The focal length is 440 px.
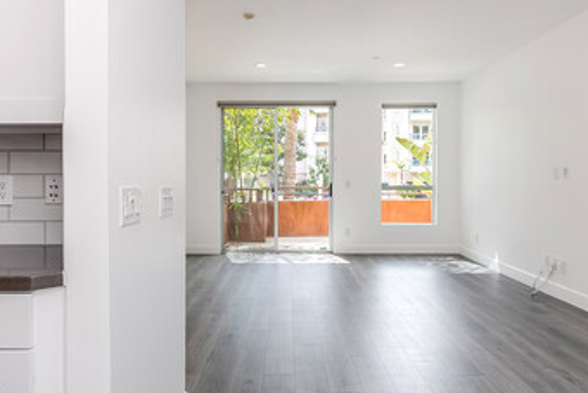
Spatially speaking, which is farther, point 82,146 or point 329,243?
point 329,243

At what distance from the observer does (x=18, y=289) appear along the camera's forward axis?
3.88 ft

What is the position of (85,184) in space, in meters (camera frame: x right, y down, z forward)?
(-0.60, -0.04, 1.23)

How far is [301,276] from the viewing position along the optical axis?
527 cm

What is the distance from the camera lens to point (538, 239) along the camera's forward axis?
4626mm

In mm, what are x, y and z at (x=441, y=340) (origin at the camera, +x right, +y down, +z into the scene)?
(1049, 1014, 3220)

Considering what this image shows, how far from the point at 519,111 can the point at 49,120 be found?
490cm

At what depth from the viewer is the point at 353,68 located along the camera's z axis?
5759 mm

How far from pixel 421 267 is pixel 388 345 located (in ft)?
9.50

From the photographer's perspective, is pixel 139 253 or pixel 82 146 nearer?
pixel 82 146

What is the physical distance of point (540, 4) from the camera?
3.65 m

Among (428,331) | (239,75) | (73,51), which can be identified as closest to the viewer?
(73,51)

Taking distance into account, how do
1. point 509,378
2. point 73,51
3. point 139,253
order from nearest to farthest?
1. point 73,51
2. point 139,253
3. point 509,378

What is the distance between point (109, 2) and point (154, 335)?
120cm

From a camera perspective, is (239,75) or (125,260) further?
(239,75)

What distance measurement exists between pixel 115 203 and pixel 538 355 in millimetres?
2869

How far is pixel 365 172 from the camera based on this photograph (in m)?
6.76

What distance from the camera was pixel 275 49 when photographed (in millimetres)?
4840

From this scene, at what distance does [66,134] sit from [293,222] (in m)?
5.95

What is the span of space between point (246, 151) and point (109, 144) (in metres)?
5.61

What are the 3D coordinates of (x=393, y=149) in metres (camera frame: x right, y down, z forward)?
(1.54, -0.75, 6.87)

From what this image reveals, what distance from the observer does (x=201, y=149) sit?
6.66 metres

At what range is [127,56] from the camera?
1.37m
